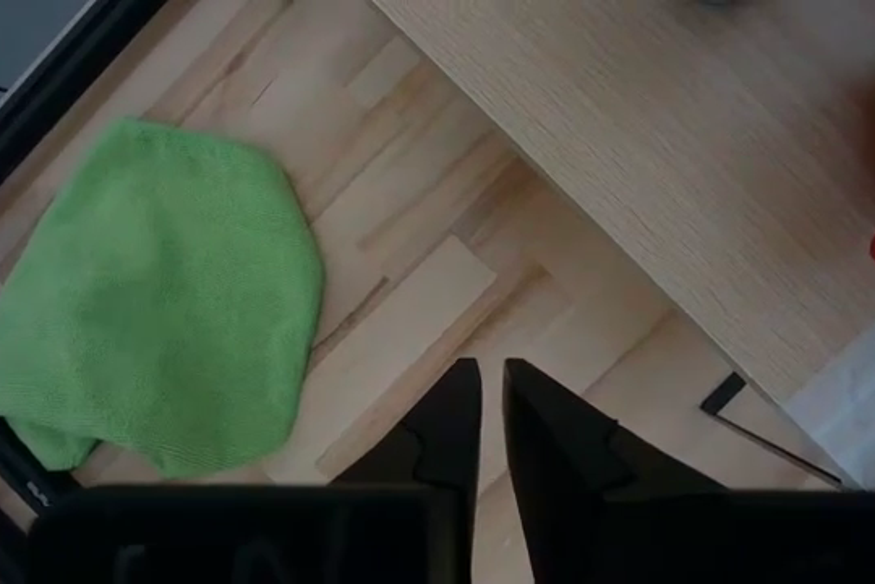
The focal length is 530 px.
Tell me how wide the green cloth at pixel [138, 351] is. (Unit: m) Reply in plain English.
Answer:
The green cloth at pixel [138, 351] has a width of 0.206 metres.
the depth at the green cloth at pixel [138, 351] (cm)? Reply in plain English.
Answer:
The camera is separated from the green cloth at pixel [138, 351] by 31.4 centimetres.
